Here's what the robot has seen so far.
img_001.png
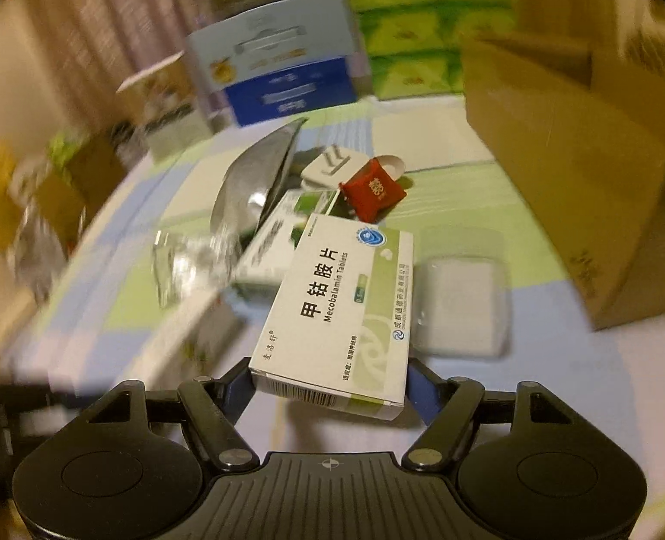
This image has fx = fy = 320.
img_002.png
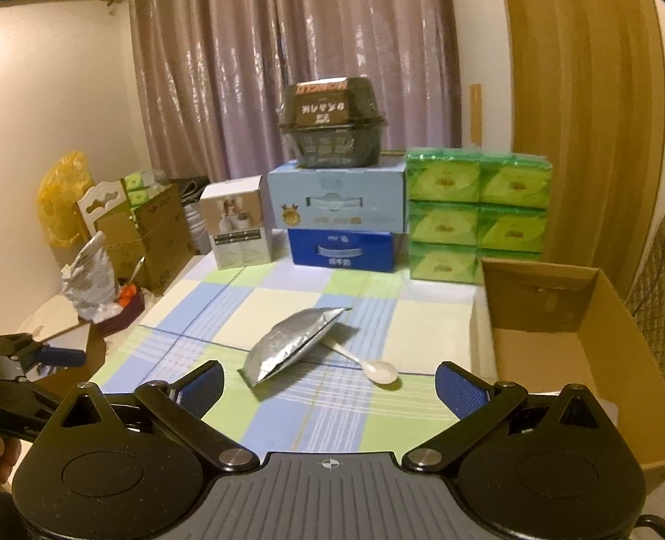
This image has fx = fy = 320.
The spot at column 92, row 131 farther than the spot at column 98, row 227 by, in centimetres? 25.7 cm.
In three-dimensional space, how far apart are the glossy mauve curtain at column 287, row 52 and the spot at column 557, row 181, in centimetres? 128.8 cm.
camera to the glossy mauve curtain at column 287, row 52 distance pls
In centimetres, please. 127.6 cm.
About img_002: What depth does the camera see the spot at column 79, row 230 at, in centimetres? 123.0 cm.
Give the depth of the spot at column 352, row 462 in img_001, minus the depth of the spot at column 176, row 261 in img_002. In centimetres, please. -135.5 cm.
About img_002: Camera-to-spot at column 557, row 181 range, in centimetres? 62.7 cm.
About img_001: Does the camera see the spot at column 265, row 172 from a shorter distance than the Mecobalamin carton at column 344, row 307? No.
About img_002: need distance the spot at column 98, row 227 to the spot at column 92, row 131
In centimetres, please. 78.9 cm.
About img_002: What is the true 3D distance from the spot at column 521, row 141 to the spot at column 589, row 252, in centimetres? 37.2 cm.
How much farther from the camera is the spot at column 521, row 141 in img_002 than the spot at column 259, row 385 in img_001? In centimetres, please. 48.9 cm.
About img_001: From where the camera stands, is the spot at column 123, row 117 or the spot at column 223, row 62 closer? The spot at column 223, row 62.
